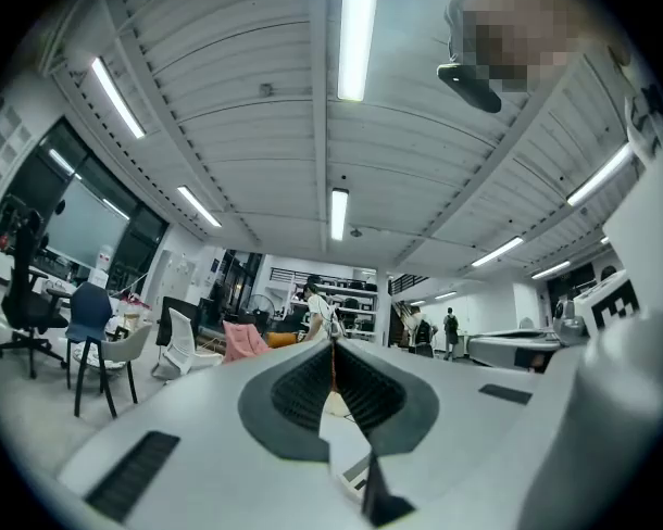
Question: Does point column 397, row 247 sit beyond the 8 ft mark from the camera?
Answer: Yes.

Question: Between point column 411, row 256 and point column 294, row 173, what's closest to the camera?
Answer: Point column 294, row 173.

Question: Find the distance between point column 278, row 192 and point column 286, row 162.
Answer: 2.0 ft.

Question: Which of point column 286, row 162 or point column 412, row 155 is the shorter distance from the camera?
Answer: Point column 412, row 155.

